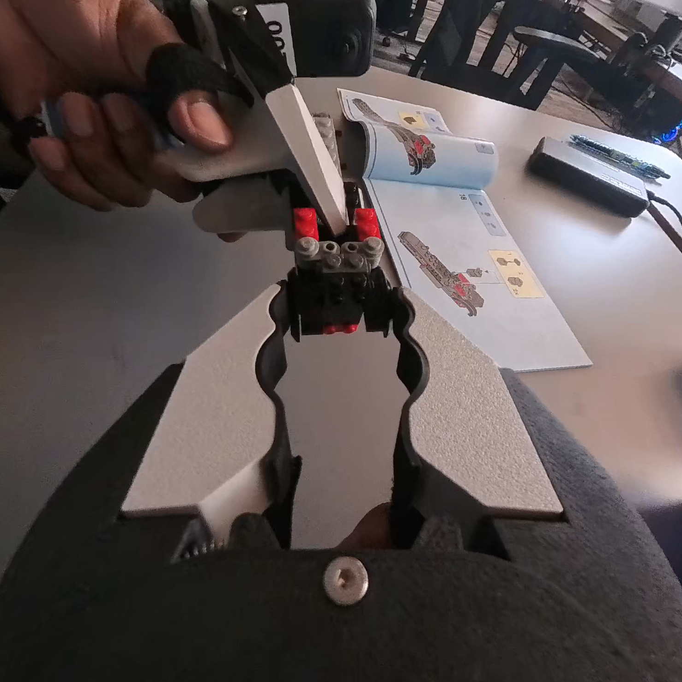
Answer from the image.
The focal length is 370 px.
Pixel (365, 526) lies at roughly 0.169 m from the camera.
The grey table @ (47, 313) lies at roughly 0.190 m from the camera.
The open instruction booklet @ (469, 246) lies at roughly 0.302 m from the camera.
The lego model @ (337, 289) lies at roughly 0.129 m from the camera.
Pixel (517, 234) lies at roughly 0.332 m from the camera.
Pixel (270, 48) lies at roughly 0.146 m from the camera.
